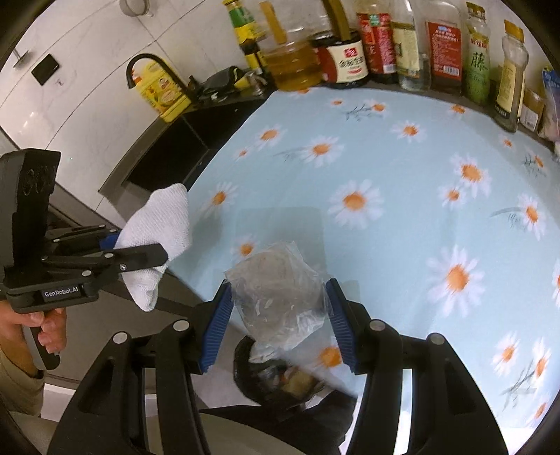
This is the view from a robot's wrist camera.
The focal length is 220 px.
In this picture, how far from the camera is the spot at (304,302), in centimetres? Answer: The depth is 9.9 cm.
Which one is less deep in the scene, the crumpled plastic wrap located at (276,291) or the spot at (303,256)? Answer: the crumpled plastic wrap located at (276,291)
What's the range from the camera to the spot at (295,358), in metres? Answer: It's about 0.165 m away.
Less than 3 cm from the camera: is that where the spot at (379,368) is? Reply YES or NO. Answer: NO.
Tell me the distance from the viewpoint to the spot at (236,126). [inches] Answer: Somewhere near 21.9 in.
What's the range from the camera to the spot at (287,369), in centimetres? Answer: I'd say 51.8 cm.
